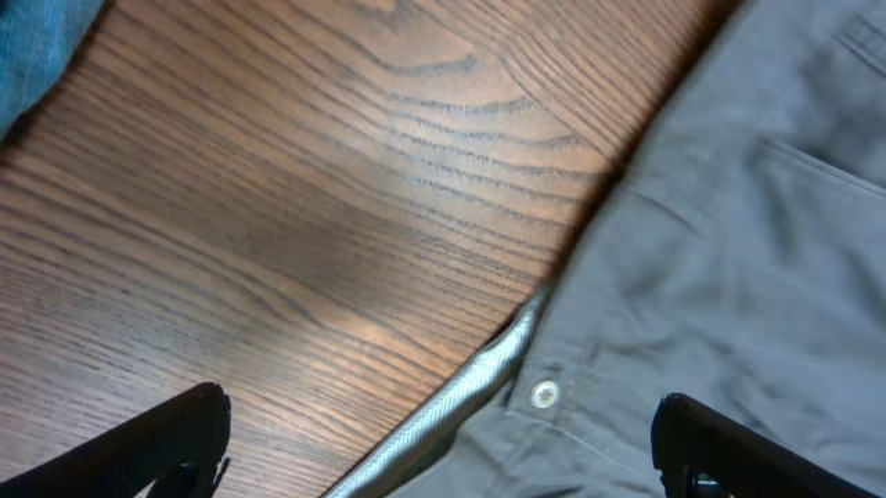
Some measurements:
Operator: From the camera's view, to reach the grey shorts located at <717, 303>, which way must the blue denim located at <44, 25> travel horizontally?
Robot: right
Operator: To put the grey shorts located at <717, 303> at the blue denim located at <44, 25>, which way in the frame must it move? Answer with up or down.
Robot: up
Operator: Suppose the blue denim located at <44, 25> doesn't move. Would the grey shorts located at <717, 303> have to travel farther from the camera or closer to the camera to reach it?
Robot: closer
